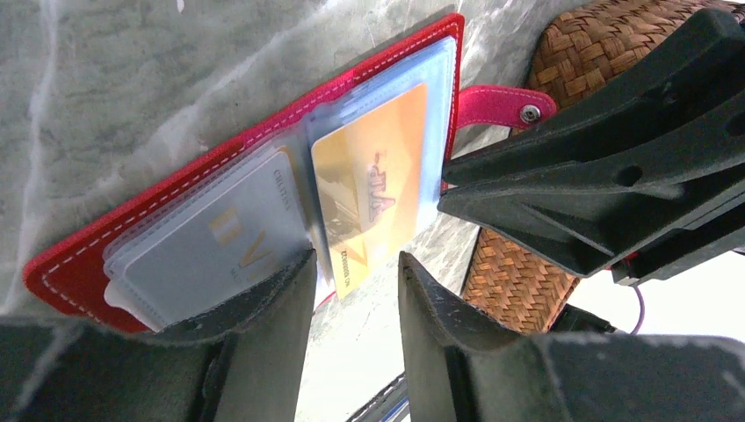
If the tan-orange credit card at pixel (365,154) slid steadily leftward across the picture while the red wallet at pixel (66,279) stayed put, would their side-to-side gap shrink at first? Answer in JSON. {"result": "yes"}
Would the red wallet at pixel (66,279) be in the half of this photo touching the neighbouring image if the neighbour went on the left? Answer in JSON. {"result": "yes"}
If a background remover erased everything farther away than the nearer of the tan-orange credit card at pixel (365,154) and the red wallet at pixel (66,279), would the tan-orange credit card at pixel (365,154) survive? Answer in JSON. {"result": "no"}
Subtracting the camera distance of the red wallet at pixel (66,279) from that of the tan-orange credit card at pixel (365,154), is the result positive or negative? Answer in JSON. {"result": "positive"}
